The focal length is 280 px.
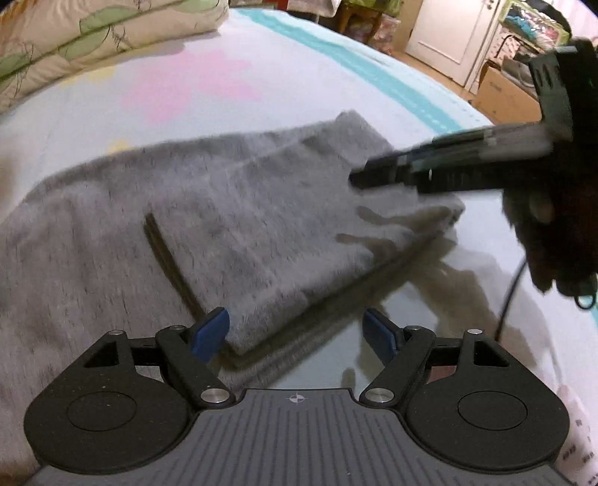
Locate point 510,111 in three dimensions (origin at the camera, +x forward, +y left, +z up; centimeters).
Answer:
(115.1, -133.4, 87.0)

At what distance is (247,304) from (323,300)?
0.05 metres

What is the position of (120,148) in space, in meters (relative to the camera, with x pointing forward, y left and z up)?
(0.228, 0.174, 0.106)

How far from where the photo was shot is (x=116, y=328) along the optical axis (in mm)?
141

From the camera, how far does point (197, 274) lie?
0.17 metres

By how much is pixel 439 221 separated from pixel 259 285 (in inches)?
6.17

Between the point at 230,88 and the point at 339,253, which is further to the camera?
the point at 230,88

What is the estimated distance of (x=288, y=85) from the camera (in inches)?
13.66

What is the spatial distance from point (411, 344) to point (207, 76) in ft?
1.40

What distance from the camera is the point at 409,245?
0.20 m

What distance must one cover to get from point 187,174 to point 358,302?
16.8cm

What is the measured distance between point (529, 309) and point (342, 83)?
1.345 ft

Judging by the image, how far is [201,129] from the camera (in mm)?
257

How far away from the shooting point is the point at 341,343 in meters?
0.17

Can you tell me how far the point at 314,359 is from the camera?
16.0 cm

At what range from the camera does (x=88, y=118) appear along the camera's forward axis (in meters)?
0.26

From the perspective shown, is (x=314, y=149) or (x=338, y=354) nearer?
(x=338, y=354)

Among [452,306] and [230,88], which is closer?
[452,306]

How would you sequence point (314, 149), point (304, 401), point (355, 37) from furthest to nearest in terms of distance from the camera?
1. point (355, 37)
2. point (314, 149)
3. point (304, 401)

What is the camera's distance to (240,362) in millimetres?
148

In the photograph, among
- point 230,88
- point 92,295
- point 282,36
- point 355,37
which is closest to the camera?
point 92,295

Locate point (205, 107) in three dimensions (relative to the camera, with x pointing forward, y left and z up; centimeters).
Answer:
(28.5, 10.5, 17.3)

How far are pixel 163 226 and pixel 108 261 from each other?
47 mm
